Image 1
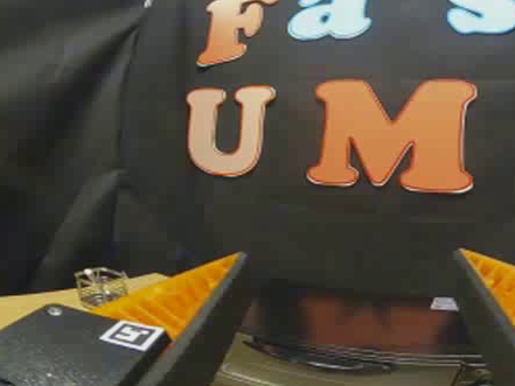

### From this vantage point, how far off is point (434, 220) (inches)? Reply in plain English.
Point (434, 220) sits about 27.2 inches away.

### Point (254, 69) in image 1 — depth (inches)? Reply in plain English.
It's 35.9 inches away.

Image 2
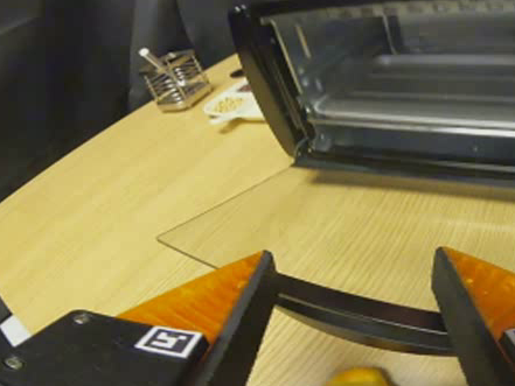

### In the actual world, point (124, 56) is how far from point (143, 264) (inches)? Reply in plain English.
Roughly 34.9 inches in a straight line.

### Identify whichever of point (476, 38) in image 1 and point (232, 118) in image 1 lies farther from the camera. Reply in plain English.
I'd go with point (232, 118) in image 1.

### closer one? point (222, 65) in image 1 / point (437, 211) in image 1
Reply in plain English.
Point (437, 211) in image 1 is closer.

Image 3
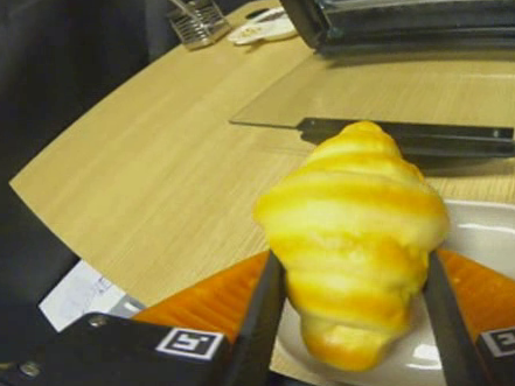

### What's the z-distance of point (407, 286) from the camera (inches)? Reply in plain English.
Approximately 4.9 inches.

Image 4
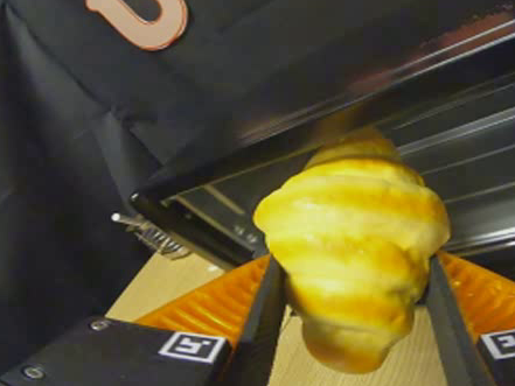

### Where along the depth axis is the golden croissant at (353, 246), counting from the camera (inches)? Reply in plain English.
4.9 inches, roughly.

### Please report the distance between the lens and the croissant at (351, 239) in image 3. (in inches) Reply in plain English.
Looks like 5.0 inches.

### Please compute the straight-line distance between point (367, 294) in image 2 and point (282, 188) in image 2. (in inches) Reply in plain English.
6.8 inches or so.

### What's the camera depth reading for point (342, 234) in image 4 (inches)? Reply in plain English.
Its depth is about 5.0 inches.

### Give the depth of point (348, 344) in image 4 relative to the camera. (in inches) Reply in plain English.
Depth: 5.1 inches.

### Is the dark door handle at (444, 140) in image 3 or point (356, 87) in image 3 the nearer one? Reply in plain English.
That's the dark door handle at (444, 140) in image 3.

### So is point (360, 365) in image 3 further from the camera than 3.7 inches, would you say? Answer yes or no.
yes

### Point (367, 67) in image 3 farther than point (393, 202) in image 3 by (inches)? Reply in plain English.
Estimated 9.6 inches.

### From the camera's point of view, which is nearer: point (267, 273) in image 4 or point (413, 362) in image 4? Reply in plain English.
Point (267, 273) in image 4.

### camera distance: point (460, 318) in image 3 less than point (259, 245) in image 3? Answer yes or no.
yes

